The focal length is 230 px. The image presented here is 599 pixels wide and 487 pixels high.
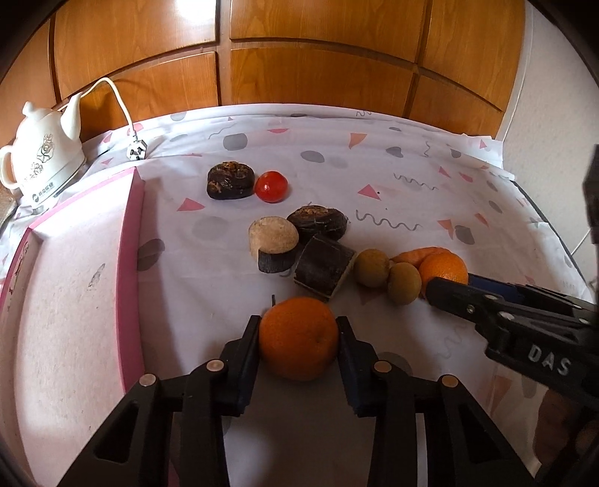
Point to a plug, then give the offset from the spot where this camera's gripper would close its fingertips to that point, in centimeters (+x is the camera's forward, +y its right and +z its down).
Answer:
[136,151], offset (11.2, -22.9, -19.2)

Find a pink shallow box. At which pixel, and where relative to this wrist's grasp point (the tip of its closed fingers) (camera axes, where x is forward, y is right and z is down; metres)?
(131, 262), offset (-0.004, -0.112, -0.034)

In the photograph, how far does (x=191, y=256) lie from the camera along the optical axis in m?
0.151

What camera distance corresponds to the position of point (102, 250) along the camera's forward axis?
0.474 feet

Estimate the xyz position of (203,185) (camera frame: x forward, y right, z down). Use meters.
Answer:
(0.208, -0.094, -0.076)

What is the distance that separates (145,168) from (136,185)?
0.064m

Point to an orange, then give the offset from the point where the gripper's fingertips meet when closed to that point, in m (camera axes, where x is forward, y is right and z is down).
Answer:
(298, 337), offset (-0.039, 0.001, -0.003)

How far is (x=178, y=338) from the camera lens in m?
0.113

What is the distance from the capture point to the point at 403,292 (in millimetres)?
133

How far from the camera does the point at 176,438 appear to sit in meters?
0.077

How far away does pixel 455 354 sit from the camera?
0.118 metres

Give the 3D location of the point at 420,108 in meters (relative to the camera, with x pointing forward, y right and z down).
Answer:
(0.372, 0.276, -0.342)

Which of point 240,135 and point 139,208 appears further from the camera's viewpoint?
point 240,135

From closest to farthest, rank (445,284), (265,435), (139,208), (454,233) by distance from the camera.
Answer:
(265,435) < (445,284) < (139,208) < (454,233)

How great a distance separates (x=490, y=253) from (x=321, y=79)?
1.276 ft

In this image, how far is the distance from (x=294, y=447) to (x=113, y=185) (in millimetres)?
269

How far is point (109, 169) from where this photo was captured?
20.3 centimetres

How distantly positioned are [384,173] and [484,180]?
0.856 feet

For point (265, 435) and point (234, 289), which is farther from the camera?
point (234, 289)

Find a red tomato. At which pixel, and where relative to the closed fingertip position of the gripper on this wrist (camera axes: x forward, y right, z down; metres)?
(271,186), offset (0.058, -0.021, -0.099)

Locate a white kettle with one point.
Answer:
(45, 157)

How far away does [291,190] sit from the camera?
0.705ft
